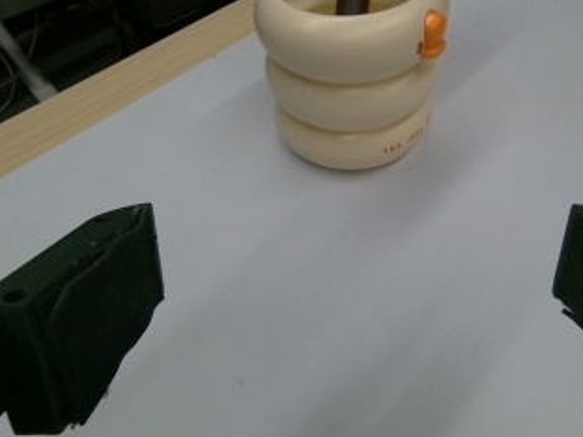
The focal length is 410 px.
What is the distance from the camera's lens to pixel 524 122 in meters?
0.262

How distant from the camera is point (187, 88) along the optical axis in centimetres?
33.3

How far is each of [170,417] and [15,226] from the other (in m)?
0.166

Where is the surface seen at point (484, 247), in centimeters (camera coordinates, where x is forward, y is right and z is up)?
(21.3, 10.6, -1.6)

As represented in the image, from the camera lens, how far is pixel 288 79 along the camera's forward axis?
0.709 feet

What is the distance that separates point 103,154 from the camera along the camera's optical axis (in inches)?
11.80

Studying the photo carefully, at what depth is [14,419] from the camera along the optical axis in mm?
66

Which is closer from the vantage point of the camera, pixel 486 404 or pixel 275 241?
pixel 486 404

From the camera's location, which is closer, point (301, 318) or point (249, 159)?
point (301, 318)

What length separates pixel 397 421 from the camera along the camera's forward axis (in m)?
0.171

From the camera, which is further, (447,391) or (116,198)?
(116,198)

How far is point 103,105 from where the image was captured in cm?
36.9

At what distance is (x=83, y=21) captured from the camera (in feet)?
5.823

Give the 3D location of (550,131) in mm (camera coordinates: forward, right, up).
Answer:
(254, 173, 58)

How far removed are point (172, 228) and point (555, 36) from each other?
335 millimetres

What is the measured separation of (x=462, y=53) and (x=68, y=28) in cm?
189.9

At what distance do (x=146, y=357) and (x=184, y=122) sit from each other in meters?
0.174

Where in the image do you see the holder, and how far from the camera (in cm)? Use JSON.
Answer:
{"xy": [350, 88], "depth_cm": 20.4}
